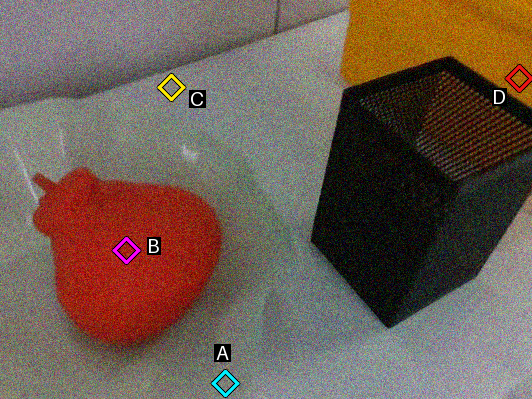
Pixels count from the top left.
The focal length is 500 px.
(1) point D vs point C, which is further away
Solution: point C
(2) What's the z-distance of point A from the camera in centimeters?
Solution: 23.8
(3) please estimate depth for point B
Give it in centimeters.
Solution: 23.1
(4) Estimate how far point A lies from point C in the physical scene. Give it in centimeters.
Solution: 26.2
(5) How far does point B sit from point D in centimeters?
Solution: 25.2
